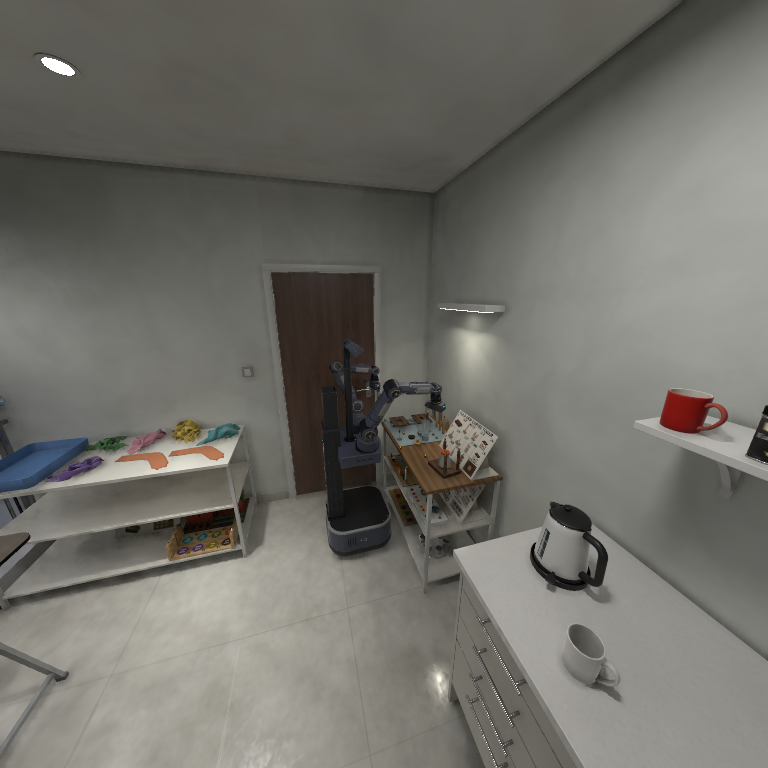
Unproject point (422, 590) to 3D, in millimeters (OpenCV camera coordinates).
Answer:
(249, 1335, 1833)

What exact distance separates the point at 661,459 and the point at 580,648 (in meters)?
0.623

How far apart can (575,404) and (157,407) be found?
106.98 inches

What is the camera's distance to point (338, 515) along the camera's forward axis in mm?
2091

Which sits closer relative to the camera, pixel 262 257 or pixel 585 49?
pixel 585 49

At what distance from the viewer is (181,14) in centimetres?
82.1

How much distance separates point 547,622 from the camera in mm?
826

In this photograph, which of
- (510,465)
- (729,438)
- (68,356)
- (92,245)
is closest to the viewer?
(729,438)

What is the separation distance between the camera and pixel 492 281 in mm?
1669

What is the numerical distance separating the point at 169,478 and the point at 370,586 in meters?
1.734

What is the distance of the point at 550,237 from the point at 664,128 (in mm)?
440

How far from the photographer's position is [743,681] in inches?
27.49

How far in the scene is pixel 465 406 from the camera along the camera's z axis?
207.6 cm

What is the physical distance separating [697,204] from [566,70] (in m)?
0.713

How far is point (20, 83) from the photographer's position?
108.5cm

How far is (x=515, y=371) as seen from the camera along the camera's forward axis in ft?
5.075

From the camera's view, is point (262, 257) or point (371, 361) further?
point (371, 361)

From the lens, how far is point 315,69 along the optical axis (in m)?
1.023

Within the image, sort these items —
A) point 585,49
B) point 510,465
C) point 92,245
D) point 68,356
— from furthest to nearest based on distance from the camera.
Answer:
point 68,356 > point 92,245 > point 510,465 > point 585,49

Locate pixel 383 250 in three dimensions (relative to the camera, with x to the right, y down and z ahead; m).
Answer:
(-0.004, -1.072, 2.278)

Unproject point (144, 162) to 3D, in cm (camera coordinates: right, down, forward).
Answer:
(-145.9, -134.9, 172.7)

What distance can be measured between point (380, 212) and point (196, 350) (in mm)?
1748

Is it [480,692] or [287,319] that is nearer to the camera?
[480,692]
